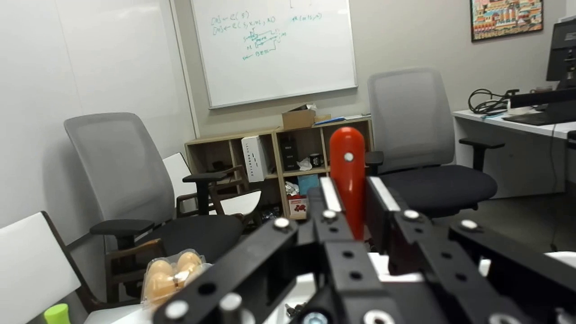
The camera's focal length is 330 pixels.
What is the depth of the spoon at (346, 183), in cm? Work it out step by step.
Real size: about 1.5 cm
Edges: (335, 183), (365, 183)
Size in the image = 365 - 335 = 30 px
Distance from the camera = focal length * real size / size in the image = 330 * 1.5 / 30 = 16.5 cm
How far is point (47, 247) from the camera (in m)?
1.188
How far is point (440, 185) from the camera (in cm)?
186.2
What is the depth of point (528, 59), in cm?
264.8
